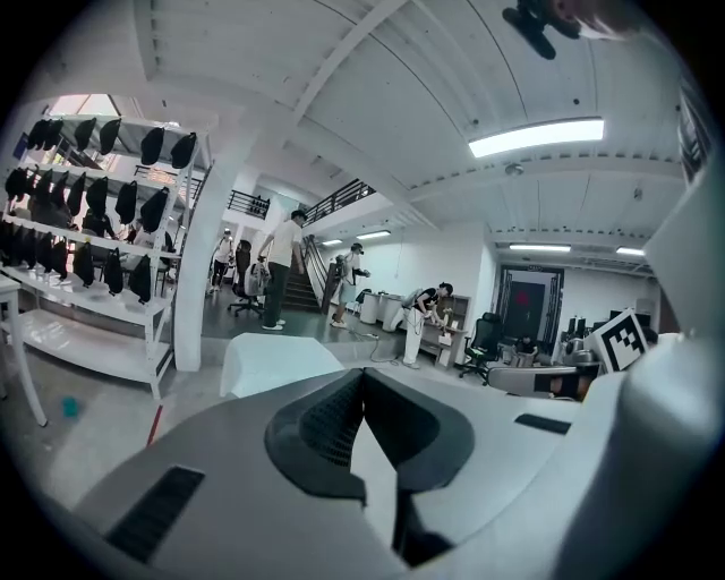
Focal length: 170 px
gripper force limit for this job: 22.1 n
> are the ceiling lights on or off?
they're switched on.
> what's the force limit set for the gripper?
it's set to 22.1 n.
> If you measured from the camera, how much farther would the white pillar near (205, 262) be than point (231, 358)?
0.58 m
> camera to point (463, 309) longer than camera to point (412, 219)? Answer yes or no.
no
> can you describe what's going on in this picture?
it's a fisheye view of a big indoor workspace with white walls and ceiling lights, seen past a dark gripper at the bottom. several people are standing or working in the middle, near a staircase and some tables. on the left there's a shelving unit with rows of black items hanging from it.
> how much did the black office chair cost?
i can't tell its price from a photo.
